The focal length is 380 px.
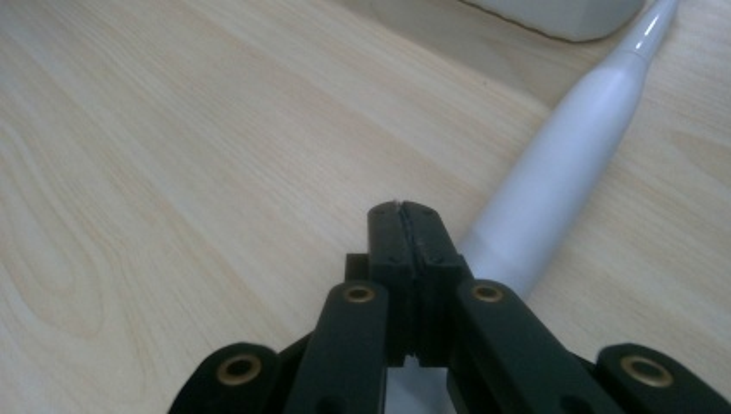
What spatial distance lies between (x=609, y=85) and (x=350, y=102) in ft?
0.337

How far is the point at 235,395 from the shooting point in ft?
0.173

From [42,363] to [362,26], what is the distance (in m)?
0.192

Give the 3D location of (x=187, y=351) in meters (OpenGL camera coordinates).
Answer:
(-0.060, -0.048, -0.126)

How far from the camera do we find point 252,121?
6.58 inches

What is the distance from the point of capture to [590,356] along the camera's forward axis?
0.364 feet

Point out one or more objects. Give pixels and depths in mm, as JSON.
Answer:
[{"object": "white handle", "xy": [552, 173], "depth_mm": 128}]

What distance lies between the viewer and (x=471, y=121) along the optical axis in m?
0.154

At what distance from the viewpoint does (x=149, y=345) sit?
12.8cm

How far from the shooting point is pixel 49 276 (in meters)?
0.145

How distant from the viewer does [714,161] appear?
134 millimetres

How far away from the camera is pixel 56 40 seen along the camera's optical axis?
0.696ft

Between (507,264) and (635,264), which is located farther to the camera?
(635,264)

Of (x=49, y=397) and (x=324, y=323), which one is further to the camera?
(x=49, y=397)

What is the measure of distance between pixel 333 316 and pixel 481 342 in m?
0.025

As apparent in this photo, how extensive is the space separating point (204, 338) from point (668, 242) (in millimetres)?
159

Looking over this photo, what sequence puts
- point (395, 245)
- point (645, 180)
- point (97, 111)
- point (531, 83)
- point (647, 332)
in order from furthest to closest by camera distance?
point (97, 111) > point (531, 83) > point (645, 180) > point (647, 332) > point (395, 245)

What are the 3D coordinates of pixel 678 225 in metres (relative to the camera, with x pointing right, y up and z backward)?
(0.106, -0.006, -0.126)
